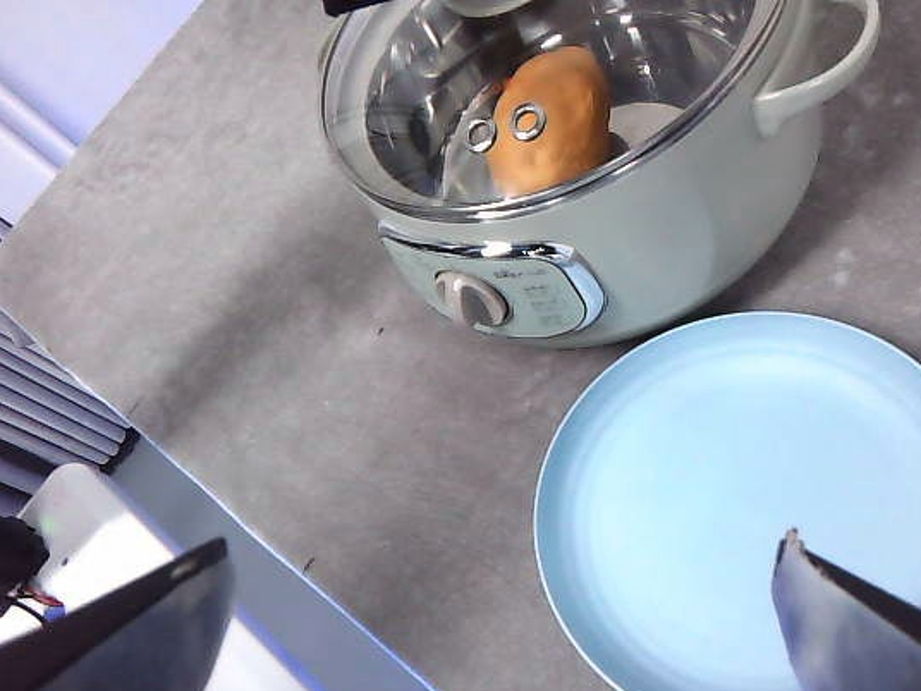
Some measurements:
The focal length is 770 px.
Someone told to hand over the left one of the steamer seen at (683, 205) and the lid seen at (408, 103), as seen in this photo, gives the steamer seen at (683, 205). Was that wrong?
Yes.
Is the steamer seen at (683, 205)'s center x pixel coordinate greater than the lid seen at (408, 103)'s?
Yes.
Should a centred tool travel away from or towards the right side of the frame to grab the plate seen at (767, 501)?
Towards.
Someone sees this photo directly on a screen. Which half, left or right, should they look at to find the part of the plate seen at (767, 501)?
Right.
